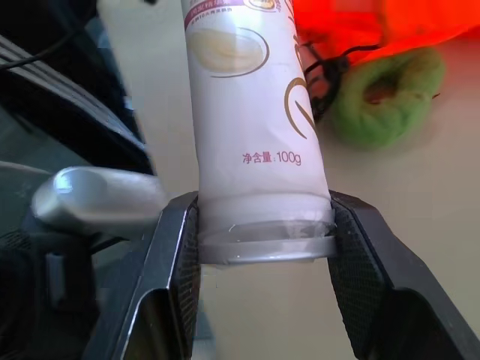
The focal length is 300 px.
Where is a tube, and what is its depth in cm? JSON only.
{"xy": [251, 112], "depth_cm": 8.7}
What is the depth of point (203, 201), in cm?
8.5
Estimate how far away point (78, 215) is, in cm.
33.6
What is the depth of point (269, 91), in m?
0.090
